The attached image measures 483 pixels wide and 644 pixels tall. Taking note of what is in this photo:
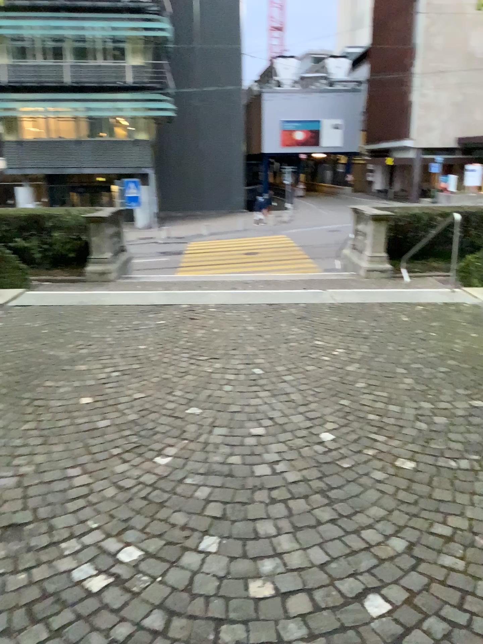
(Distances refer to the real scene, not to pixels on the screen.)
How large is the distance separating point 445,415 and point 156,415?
1820mm

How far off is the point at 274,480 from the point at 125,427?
1032 millimetres

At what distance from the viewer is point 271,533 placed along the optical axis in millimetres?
2273

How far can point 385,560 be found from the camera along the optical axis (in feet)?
6.88

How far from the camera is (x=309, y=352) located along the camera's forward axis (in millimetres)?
4551

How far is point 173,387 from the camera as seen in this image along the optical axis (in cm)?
382

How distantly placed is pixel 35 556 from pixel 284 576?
39.2 inches

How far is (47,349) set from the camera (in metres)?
4.63

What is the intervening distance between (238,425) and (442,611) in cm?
160

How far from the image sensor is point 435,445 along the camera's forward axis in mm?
2984

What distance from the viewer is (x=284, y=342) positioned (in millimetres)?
4805

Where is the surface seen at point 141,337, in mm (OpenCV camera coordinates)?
(-921, 205, 4941)

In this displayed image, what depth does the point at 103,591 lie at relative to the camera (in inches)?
77.0

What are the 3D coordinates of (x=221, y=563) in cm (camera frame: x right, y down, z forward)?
(-7, 98, 210)

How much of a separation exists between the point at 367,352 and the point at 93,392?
2266mm

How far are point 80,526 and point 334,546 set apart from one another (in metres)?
1.09

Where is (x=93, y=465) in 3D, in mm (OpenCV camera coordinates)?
(-774, 790, 2807)

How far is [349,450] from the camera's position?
2.94 m
